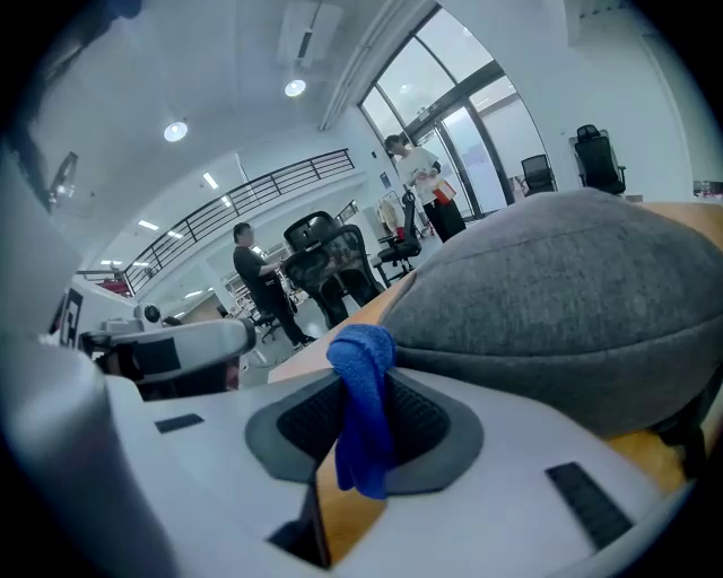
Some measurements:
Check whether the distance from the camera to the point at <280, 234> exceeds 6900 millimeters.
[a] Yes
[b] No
b
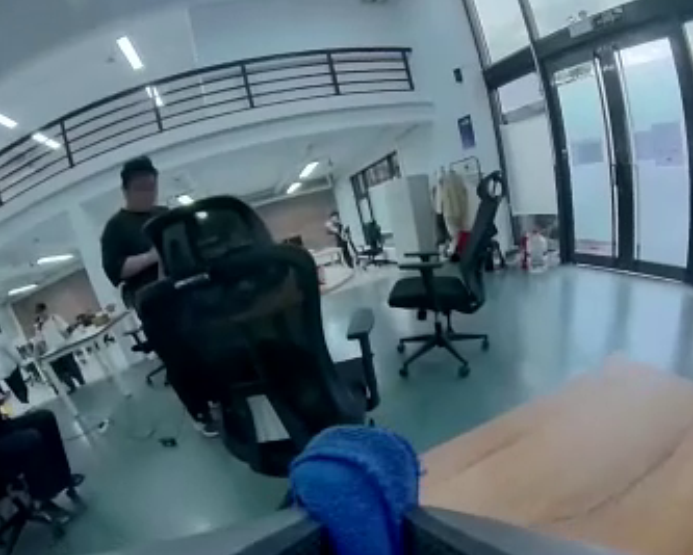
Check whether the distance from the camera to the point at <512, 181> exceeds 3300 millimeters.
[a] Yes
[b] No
a
